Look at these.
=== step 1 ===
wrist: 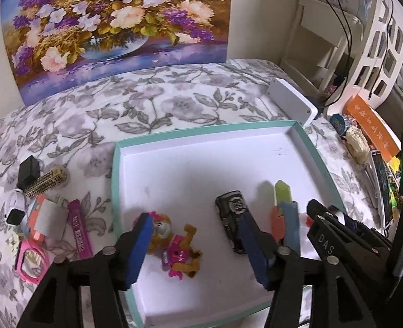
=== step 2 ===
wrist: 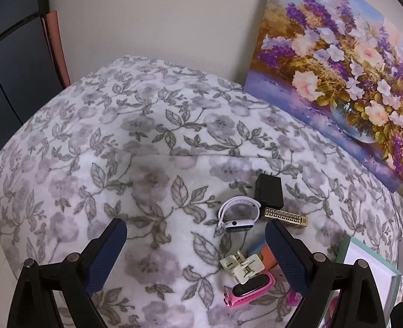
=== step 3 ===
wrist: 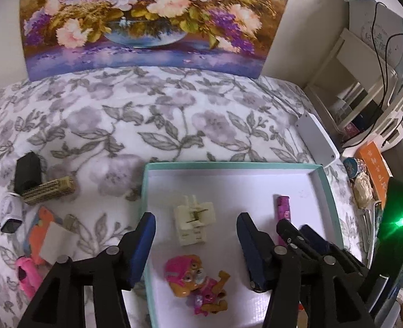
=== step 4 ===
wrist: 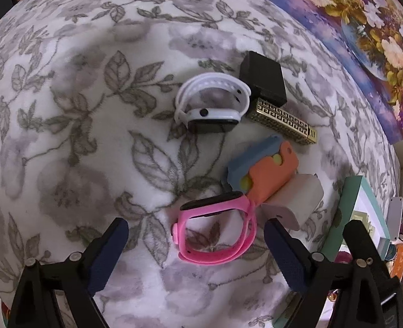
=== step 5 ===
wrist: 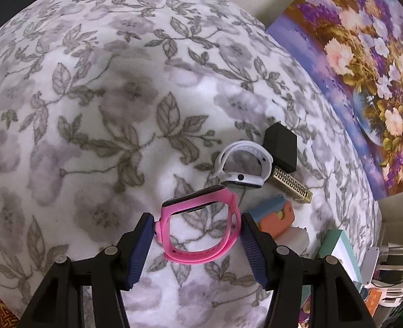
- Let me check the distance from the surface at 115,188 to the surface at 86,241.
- 2.2 in
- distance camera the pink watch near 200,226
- 6.3 in
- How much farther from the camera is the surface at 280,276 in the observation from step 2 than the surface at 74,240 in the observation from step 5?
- 3.0 in
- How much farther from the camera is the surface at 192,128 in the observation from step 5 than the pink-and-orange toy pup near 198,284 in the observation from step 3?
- 1.8 in
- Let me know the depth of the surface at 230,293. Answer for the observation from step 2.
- 6.1 in
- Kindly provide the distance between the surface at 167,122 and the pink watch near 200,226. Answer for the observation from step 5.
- 4.2 in
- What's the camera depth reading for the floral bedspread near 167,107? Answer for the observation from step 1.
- 11.4 in
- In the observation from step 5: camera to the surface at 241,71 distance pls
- 8.8 in
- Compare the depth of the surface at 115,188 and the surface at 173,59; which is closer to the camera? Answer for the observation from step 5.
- the surface at 115,188
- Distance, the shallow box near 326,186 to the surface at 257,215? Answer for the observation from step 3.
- 5.8 in
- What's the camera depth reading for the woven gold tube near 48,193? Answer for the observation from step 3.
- 5.8 in
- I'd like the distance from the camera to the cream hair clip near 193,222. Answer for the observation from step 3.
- 6.0 in
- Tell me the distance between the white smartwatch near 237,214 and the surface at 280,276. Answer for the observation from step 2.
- 4.5 in
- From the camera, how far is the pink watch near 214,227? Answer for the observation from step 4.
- 5.3 in
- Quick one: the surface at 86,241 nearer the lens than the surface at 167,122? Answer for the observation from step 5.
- yes
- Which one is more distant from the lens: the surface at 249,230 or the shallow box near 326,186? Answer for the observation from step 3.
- the shallow box near 326,186
